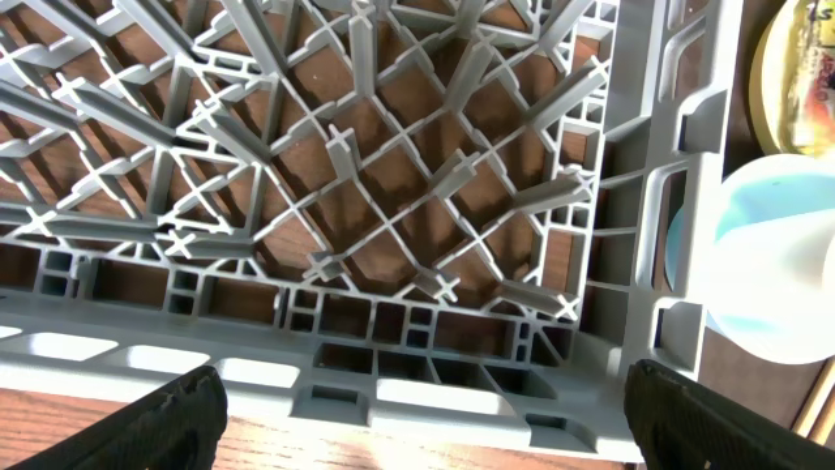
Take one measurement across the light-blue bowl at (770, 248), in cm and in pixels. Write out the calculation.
Real size ≈ 11.7 cm
Opposite edges: (766, 157), (766, 359)
Size in the image = 359 - 157 = 202 px
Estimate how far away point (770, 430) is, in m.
0.06
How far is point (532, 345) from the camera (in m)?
0.26
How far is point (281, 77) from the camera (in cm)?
24.8
